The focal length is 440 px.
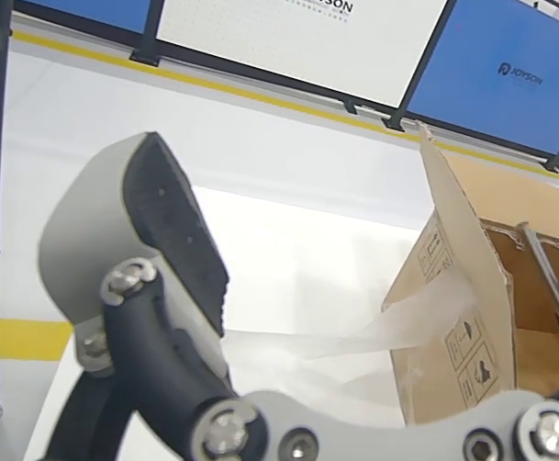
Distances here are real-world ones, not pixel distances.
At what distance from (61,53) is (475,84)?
2.37m

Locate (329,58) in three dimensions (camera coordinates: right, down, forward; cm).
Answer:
(27.5, -100.9, 249.2)

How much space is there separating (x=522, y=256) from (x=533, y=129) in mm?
3005

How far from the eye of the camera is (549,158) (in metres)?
3.13

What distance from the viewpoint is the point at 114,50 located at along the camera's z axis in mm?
2400

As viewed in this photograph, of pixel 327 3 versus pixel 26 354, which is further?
pixel 327 3

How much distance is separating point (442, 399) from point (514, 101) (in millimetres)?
2990

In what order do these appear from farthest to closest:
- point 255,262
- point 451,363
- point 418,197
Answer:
point 418,197
point 255,262
point 451,363

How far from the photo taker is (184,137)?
1966mm

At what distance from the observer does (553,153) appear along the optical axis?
310.9cm

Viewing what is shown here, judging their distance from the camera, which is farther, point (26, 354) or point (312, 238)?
point (26, 354)

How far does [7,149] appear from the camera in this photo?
5.269 ft

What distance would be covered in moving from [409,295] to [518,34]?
270.0 cm

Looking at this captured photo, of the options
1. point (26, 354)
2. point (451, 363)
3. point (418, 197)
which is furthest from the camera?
point (418, 197)

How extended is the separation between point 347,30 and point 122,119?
1.29 meters

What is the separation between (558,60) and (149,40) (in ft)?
8.56

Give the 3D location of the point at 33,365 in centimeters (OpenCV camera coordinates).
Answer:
(-51.5, 28.0, 113.2)

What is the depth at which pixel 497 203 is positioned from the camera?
52.0cm

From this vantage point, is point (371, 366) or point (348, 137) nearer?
point (371, 366)

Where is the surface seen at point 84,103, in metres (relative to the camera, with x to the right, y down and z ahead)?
(-0.792, -0.523, 1.941)

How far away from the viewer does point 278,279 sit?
57.0cm

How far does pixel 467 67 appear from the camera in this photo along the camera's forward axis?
8.430 feet

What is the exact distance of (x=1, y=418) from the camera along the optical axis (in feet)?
3.42
